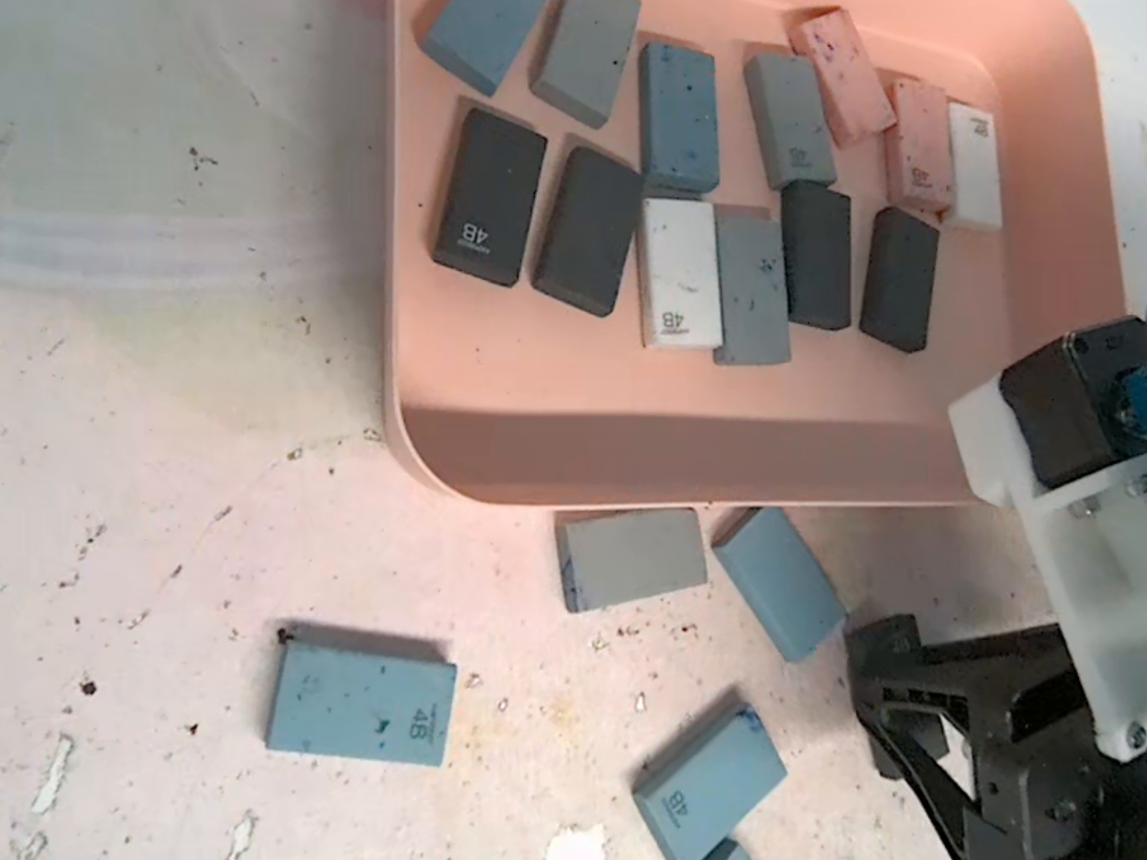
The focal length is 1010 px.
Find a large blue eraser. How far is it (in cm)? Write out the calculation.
Pixel: (360, 707)
Endpoints: (277, 693), (448, 720)
Size in the image = √((448 − 277)² + (720 − 693)²) = 173 px
Physical size ≈ 4.3 cm
Depth = focal length × physical size ÷ size in the image = 1010 × 4.3 ÷ 173 = 25.1 cm
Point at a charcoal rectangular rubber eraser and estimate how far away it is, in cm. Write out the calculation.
Pixel: (591, 217)
Endpoints: (570, 303), (611, 155)
Size in the image = √((611 − 570)² + (303 − 155)²) = 154 px
Physical size ≈ 4.6 cm
Depth = focal length × physical size ÷ size in the image = 1010 × 4.6 ÷ 154 = 30.2 cm
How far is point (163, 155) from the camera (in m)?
0.268
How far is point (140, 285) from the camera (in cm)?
26.0
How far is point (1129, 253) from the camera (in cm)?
44.7
